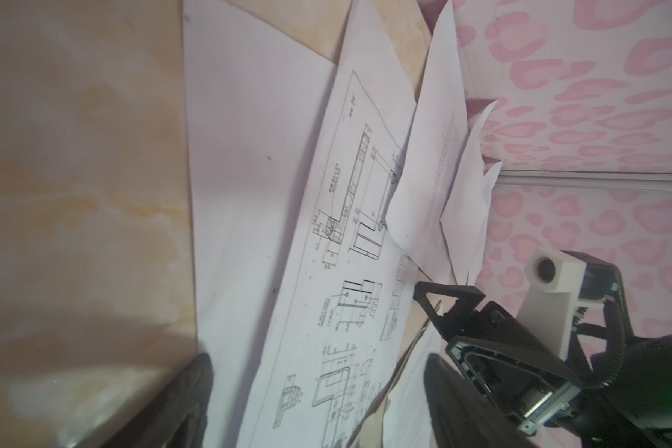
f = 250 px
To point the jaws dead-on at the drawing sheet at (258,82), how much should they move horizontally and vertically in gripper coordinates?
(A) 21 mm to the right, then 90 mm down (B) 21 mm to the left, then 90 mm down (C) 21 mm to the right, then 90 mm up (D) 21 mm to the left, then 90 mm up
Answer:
D
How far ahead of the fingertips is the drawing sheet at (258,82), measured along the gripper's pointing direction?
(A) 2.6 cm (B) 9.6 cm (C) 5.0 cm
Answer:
C
